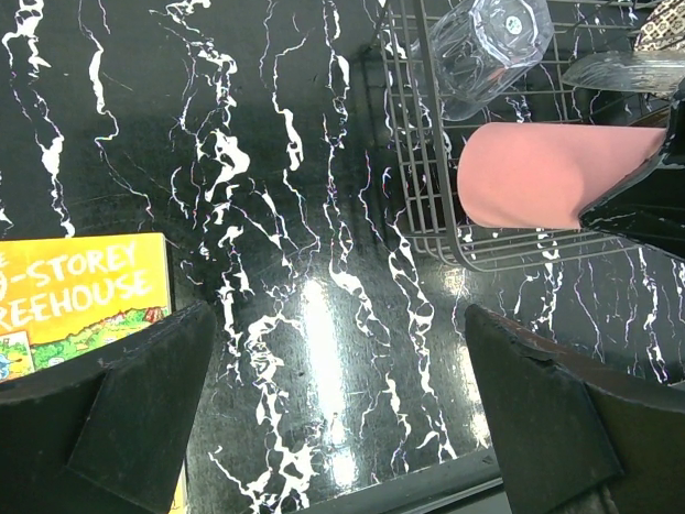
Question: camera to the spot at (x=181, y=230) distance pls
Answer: I'd estimate 13.1 inches.

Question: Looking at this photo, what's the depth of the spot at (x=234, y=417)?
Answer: Close to 13.1 inches.

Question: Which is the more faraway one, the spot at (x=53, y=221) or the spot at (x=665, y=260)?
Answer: The spot at (x=665, y=260) is the more distant one.

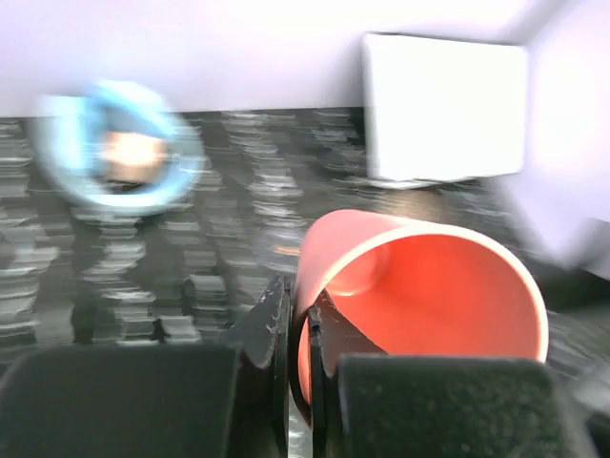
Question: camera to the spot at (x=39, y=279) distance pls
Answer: I'd estimate 18.5 inches.

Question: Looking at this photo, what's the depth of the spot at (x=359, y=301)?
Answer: Close to 8.8 inches.

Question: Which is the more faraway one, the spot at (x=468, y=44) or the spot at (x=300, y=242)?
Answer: The spot at (x=468, y=44) is the more distant one.

